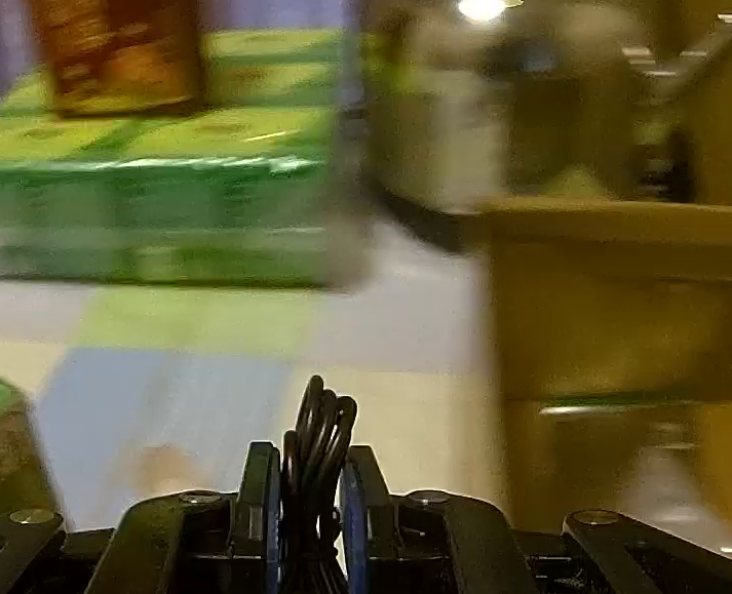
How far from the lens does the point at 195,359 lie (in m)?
0.45

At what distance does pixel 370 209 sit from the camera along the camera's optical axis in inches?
23.07

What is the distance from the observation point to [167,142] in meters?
0.47

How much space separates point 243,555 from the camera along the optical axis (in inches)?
3.63

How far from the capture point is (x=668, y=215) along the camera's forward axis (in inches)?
13.57

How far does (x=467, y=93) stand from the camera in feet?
1.62

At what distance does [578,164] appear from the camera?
0.51 metres

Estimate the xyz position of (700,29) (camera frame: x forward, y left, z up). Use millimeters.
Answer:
(586, -288, 225)

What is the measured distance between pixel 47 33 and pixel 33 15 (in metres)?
0.02

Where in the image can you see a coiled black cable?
[316, 495]

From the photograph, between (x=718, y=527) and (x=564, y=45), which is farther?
(x=564, y=45)

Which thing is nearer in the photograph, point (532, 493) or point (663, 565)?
point (663, 565)

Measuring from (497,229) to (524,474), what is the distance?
12.6cm

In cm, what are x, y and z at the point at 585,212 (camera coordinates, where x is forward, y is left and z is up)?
(34.7, -10.2, 3.9)

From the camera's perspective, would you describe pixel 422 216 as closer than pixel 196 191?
No

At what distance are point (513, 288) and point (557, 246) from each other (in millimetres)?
32

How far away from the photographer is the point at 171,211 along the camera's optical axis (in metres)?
0.47

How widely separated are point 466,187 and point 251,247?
156 millimetres
